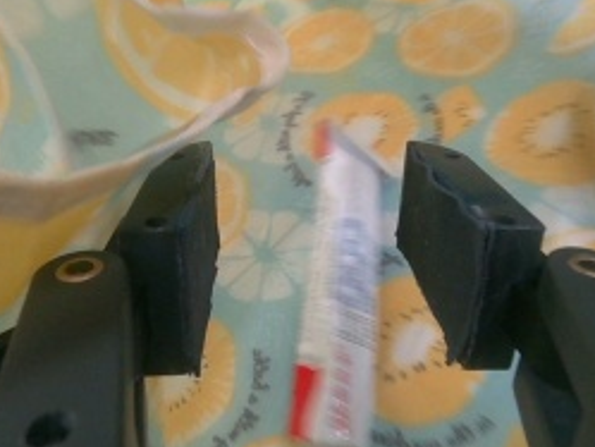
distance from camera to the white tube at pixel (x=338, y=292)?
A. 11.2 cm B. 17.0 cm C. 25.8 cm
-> B
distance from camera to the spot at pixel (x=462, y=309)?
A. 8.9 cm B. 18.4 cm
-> A
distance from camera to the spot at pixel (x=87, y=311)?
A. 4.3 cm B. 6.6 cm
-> B
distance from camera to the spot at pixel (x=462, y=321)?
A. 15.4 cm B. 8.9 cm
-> B
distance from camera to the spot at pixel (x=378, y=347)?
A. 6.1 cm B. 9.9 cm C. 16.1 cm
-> C
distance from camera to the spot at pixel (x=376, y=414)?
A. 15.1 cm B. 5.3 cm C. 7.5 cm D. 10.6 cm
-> A
